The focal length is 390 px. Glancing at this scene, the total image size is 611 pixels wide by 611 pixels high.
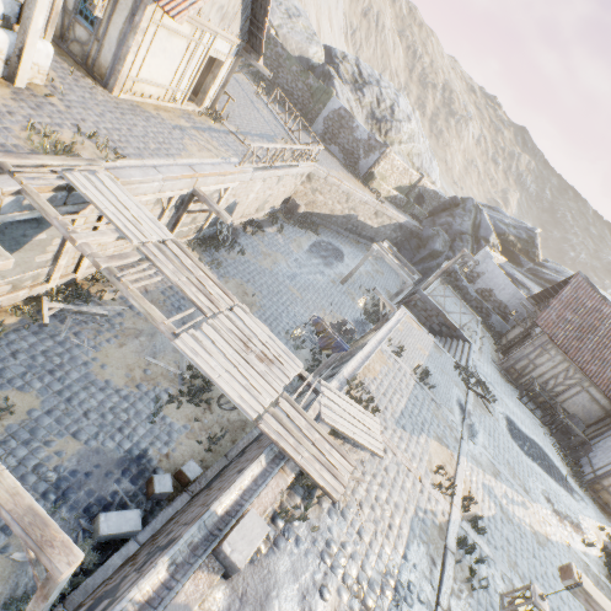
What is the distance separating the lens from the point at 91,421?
28.7 ft

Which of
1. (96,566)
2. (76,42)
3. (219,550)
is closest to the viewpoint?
(219,550)

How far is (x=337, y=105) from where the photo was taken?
3126cm

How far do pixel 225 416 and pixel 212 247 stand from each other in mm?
8393

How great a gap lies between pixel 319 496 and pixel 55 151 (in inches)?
356

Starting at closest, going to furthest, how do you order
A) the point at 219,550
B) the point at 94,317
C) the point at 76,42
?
the point at 219,550
the point at 94,317
the point at 76,42

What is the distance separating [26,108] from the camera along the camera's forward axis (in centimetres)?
964

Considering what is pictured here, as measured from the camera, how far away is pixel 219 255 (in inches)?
677

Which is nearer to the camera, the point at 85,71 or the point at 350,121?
the point at 85,71

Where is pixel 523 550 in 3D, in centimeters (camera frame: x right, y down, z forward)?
(591, 664, 991)

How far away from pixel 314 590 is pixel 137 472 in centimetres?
490

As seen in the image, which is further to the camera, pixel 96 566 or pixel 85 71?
pixel 85 71

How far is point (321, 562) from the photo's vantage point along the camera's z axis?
5955 mm

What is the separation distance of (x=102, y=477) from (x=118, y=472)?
1.09ft

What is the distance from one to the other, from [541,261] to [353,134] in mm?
26314

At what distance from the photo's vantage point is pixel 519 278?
34.1 metres

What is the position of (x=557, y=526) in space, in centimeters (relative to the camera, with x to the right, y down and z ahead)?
(840, 738, 1221)

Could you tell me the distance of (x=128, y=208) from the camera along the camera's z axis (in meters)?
8.90

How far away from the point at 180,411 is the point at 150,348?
2.10 metres

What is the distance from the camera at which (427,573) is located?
718 cm

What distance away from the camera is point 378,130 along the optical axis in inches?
1474

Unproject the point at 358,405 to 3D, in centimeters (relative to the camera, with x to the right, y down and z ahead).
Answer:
(132, 247, 946)

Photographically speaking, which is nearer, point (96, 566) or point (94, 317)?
point (96, 566)
